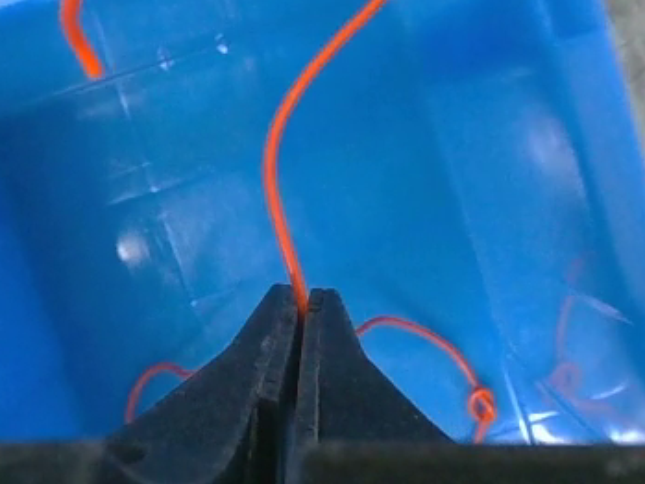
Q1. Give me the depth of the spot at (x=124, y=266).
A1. approx. 23.6 cm

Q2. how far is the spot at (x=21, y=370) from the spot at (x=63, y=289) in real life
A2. approx. 3.4 cm

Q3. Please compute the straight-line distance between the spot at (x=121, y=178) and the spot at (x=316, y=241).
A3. approx. 6.0 cm

